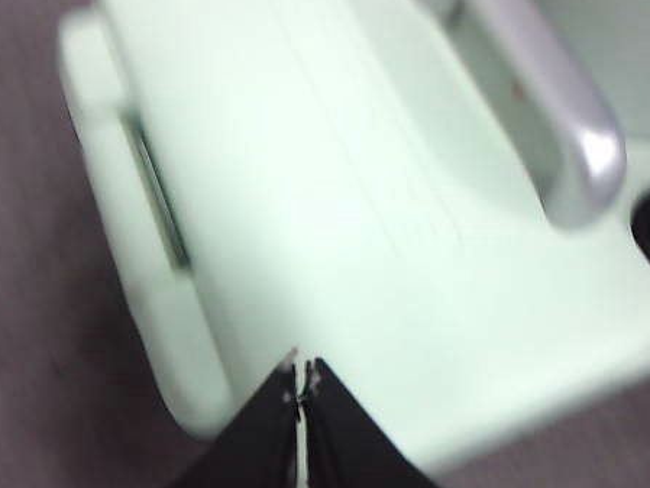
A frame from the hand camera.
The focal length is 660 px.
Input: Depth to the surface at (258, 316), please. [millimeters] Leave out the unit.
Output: 225
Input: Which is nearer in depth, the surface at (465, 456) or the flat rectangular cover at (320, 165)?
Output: flat rectangular cover at (320, 165)
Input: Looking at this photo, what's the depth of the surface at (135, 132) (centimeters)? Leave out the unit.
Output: 27.3
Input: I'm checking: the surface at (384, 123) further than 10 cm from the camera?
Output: Yes
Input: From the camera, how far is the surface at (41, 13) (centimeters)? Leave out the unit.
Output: 38.3
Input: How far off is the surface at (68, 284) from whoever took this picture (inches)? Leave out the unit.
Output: 12.3
